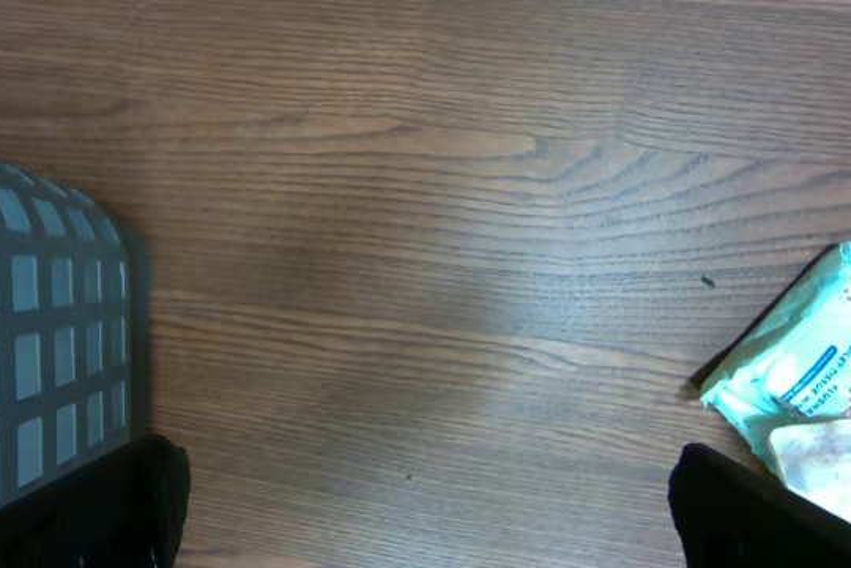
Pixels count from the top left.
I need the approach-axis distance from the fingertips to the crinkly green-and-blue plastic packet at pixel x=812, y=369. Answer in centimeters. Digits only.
15.9
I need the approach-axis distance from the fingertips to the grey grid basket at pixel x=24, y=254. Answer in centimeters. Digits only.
12.4
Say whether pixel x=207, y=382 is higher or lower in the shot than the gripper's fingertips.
higher
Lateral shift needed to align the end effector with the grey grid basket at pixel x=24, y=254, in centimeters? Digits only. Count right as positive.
-16.6
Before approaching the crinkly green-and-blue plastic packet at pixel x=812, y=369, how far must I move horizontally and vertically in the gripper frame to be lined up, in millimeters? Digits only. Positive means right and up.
(+213, -92)
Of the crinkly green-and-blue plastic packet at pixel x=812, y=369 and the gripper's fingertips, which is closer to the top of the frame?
the crinkly green-and-blue plastic packet at pixel x=812, y=369
